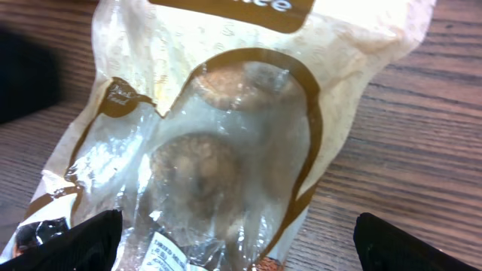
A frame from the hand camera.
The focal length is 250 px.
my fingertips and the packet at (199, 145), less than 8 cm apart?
yes
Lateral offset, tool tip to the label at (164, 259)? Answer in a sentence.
The lateral move that lines the hand up with the label at (164, 259) is 3.7 cm left.
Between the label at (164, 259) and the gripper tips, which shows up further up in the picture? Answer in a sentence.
In the picture, the gripper tips appear further up.
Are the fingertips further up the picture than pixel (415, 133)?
No.
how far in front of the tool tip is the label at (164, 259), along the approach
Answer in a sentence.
Measured along the approach axis, the fingertips are short of the label at (164, 259) by 1.2 cm.
